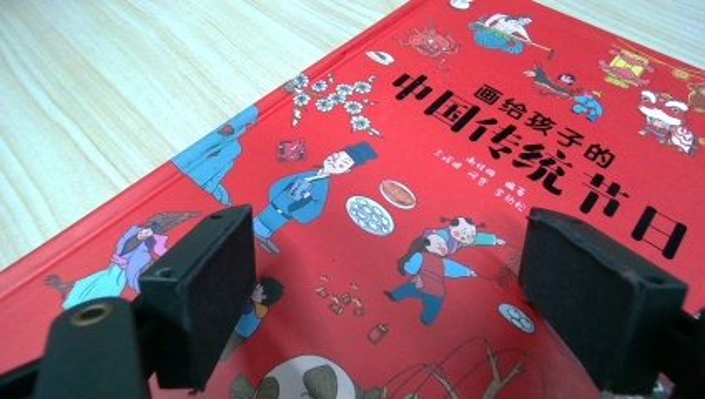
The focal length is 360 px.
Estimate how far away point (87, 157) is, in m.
0.138
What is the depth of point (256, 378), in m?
0.089
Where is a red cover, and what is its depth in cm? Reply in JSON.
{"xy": [488, 112], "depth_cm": 13.6}
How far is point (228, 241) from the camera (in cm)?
7.4
